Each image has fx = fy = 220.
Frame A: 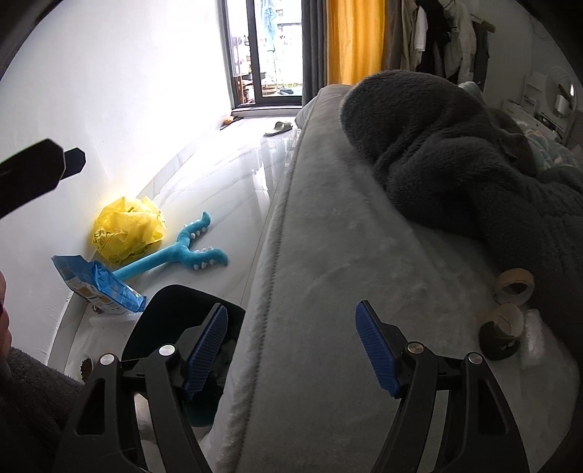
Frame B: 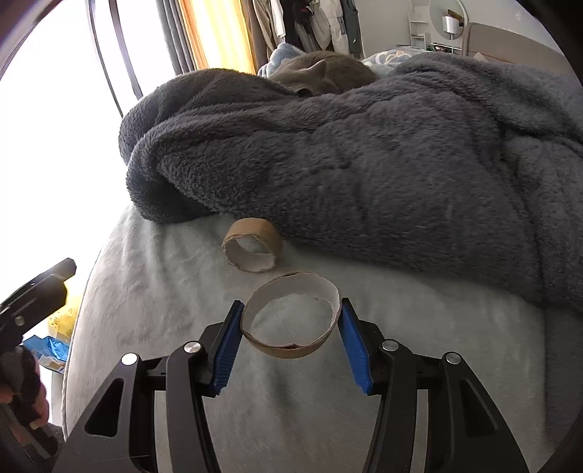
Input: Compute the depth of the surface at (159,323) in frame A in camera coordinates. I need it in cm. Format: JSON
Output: {"estimate_cm": 37}
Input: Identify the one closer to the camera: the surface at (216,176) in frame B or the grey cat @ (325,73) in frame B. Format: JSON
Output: {"estimate": "surface at (216,176) in frame B"}
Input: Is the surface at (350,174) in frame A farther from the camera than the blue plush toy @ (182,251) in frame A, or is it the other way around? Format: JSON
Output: {"estimate": "blue plush toy @ (182,251) in frame A"}
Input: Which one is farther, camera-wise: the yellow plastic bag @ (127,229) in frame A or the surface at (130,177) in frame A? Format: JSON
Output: {"estimate": "surface at (130,177) in frame A"}
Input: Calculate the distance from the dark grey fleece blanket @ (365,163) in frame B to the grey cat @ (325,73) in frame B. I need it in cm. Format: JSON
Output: {"estimate_cm": 28}
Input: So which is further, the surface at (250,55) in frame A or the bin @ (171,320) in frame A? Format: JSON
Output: {"estimate": "surface at (250,55) in frame A"}
